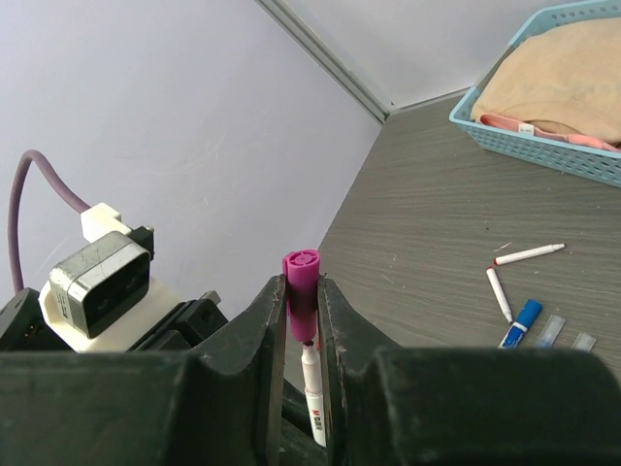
Prompt: Is the point at (187, 346) out past 0.09 meters from the camera? Answer yes or no.
Response: Yes

Prompt: Tell me by how much the point at (430, 95) is farther from the camera than the point at (315, 410). Tell me briefly.
Response: 0.67 meters.

Prompt: So how far away from us is the point at (495, 342) in this picture? Tell me briefly.
Response: About 0.44 meters from the camera.

Prompt: From the camera's point of view, is the point at (319, 282) or the point at (589, 72) farther away? Answer in a sentence.
Response: The point at (589, 72) is further away.

Prompt: Tell me if the point at (410, 112) is beyond 0.6 meters from the camera. Answer yes or no.
Response: Yes

